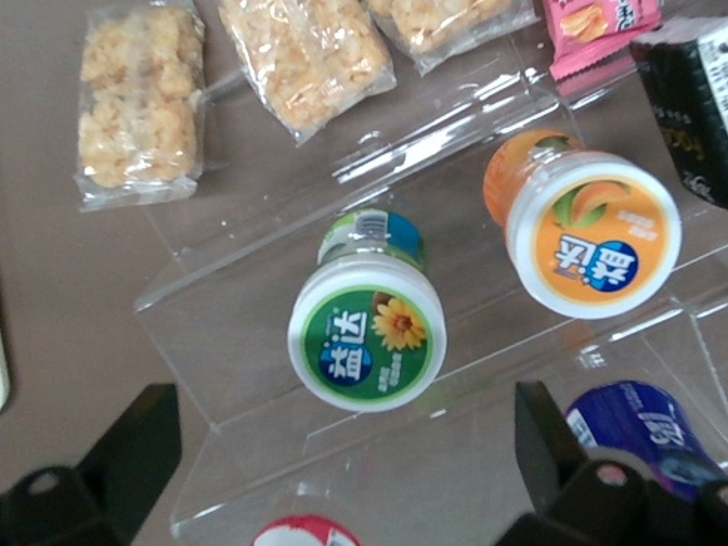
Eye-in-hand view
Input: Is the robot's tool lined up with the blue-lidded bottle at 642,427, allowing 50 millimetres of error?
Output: No.
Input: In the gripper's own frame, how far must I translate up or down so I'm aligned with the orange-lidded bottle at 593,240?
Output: Move the gripper 3.3 centimetres up.
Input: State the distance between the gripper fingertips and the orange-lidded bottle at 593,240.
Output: 9.0 centimetres away.
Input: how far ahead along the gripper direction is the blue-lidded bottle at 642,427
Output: About 3.5 centimetres.
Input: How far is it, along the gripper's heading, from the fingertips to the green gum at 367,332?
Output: 4.0 centimetres ahead.
